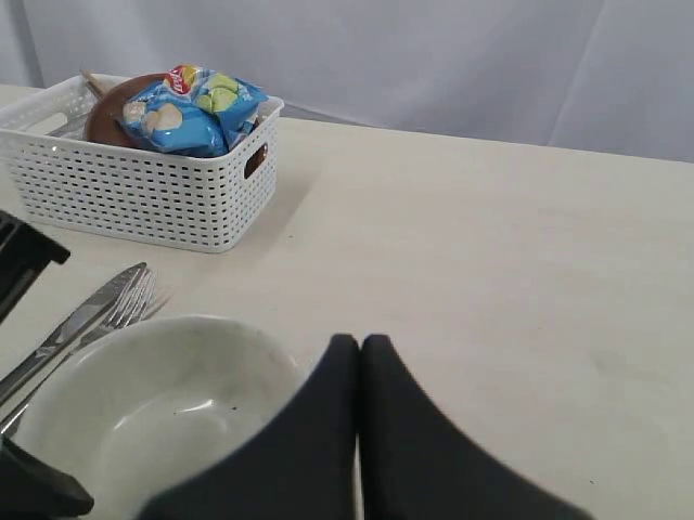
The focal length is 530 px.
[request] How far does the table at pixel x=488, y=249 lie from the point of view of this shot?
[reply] About 46.6 centimeters.
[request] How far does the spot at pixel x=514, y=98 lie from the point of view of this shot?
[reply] About 71.8 centimeters.
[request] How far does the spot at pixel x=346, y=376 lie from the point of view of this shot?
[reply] About 9.7 centimeters.
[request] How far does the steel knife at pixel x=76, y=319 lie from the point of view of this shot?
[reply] About 38.2 centimeters.
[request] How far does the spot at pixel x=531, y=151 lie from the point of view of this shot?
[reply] About 62.8 centimeters.
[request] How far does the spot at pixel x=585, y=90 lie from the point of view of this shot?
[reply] About 68.0 centimeters.
